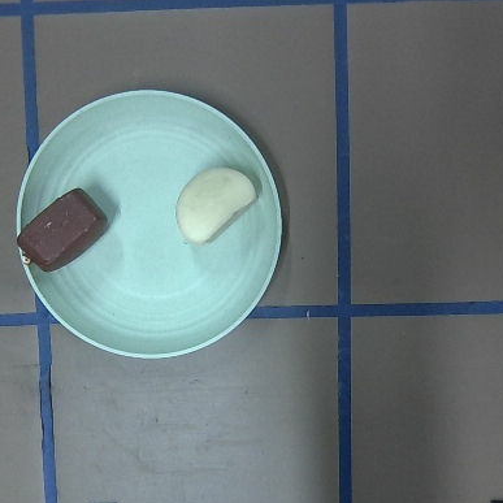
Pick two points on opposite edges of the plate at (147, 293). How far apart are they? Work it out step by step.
Actual size ≈ 19.7 cm
Edge pixels: (149, 91), (149, 356)
Apparent size = 356 - 91 = 265 px
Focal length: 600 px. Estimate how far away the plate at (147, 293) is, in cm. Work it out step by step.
Depth = focal length * actual size / apparent size = 600 * 19.7 / 265 = 44.6 cm
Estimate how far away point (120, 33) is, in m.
0.462
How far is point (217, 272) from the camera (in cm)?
47.1
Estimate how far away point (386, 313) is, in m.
0.475
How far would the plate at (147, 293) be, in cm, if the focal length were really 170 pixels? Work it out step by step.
Depth = focal length * actual size / apparent size = 170 * 19.7 / 265 = 12.6 cm
